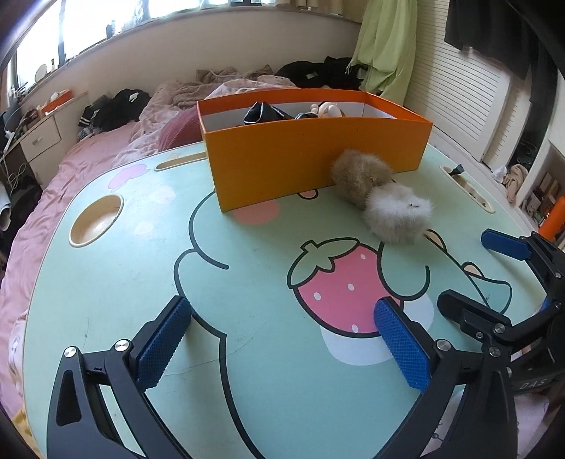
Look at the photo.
What's the z-distance of the spot at [198, 327] from the camera? 101 mm
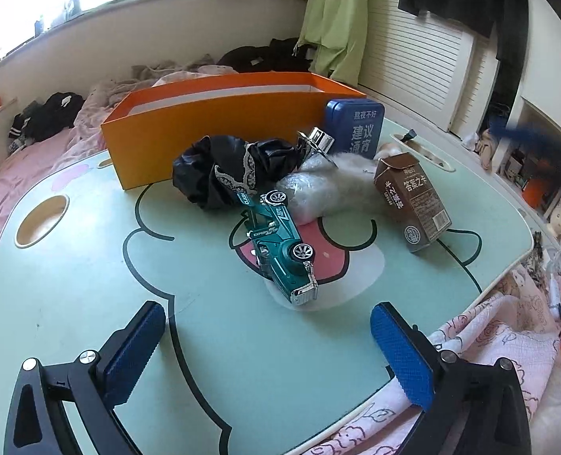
What's the z-distance of the spot at [360, 116] from the camera? 175 mm
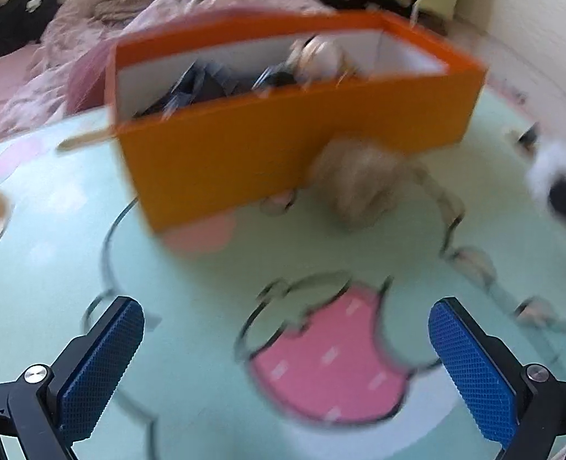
What's the z-distance of the spot at [392, 424] from the camera? 111 mm
